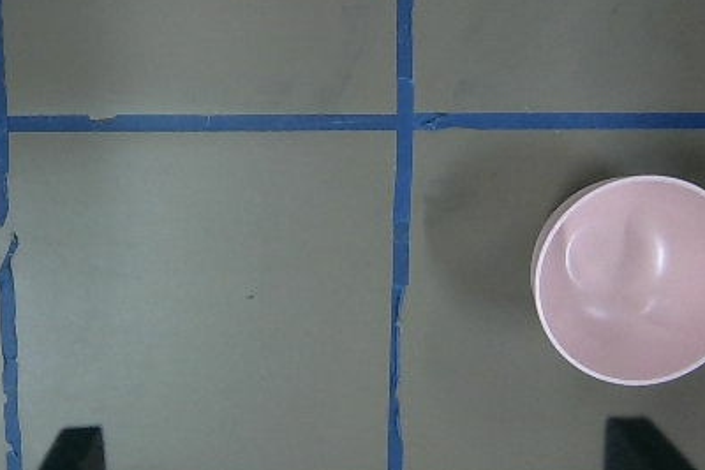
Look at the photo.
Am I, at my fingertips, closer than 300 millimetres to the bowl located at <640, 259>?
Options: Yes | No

No

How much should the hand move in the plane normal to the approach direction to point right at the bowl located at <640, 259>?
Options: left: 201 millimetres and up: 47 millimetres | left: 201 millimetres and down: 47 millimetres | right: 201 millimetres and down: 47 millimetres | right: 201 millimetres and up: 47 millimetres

right: 201 millimetres and down: 47 millimetres

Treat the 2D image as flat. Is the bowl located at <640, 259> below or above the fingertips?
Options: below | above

above

